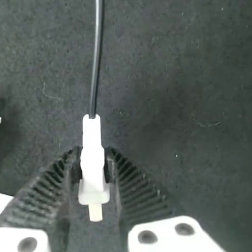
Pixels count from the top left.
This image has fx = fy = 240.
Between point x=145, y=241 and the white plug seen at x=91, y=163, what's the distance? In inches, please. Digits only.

2

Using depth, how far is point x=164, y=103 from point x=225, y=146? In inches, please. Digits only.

2

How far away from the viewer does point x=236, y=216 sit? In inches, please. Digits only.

6

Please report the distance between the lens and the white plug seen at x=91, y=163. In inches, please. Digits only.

5

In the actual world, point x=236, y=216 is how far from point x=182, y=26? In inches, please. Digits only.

5

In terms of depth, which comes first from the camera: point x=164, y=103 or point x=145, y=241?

point x=145, y=241

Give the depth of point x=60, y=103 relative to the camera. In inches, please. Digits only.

6

